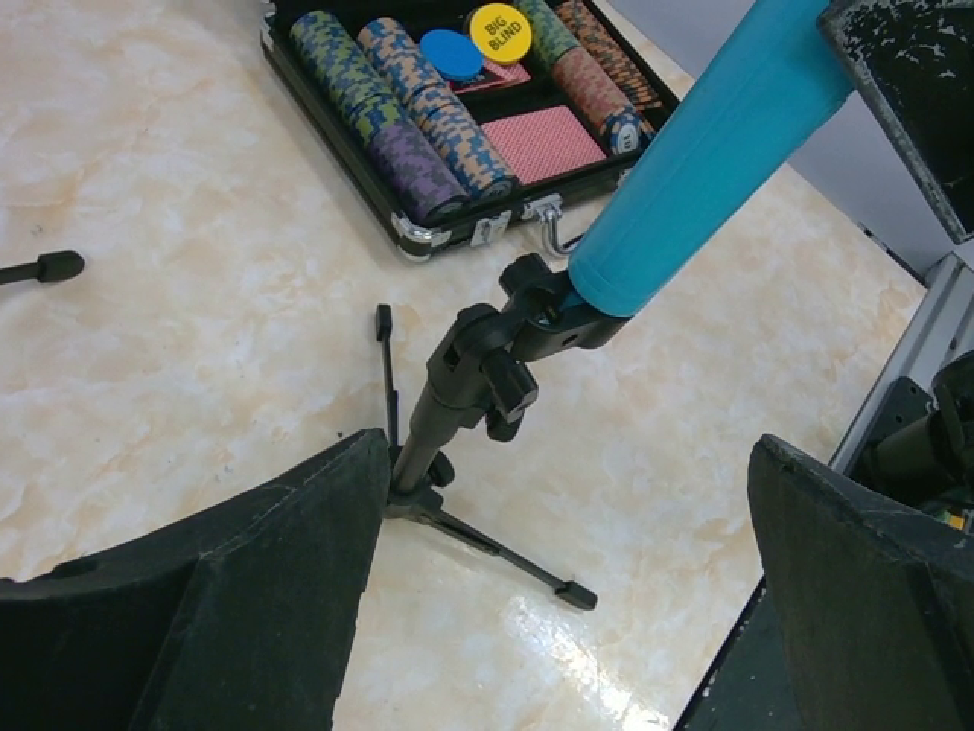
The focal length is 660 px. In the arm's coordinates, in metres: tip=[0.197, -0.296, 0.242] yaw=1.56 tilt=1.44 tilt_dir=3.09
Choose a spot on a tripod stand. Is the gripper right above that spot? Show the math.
Tripod stand: at (60, 265)
Where the gripper would land: (406, 631)
Error right in the image ~ -0.206 m
Error up in the image ~ 0.162 m
Image right, in the arm's axes = (cos(yaw), sin(yaw)) = (cos(1.56), sin(1.56)) = (0.011, 1.000)
Image up, in the arm's axes = (-sin(yaw), cos(yaw)) = (-1.000, 0.011)
Move = error right * image right + error up * image up = -0.206 * (0.011, 1.000) + 0.162 * (-1.000, 0.011) = (-0.164, -0.204) m
New position = tip + move = (0.197, -0.296) + (-0.164, -0.204) = (0.033, -0.500) m
Length of the move = sqrt((-0.164)**2 + (-0.204)**2) = 0.262 m
Lined up (within 0.02 m)? 0.262 >= 0.02, so no
